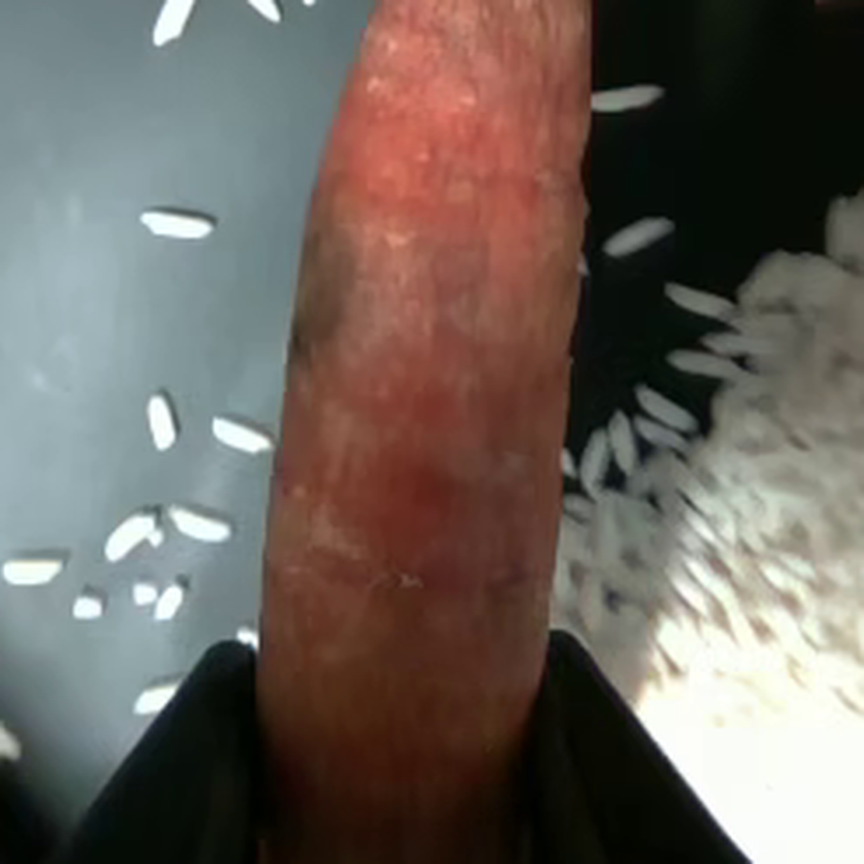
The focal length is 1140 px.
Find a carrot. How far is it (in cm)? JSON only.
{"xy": [425, 411], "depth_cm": 7.3}
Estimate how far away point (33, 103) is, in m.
0.114
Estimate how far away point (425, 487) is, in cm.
7.3
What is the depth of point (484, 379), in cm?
7.3
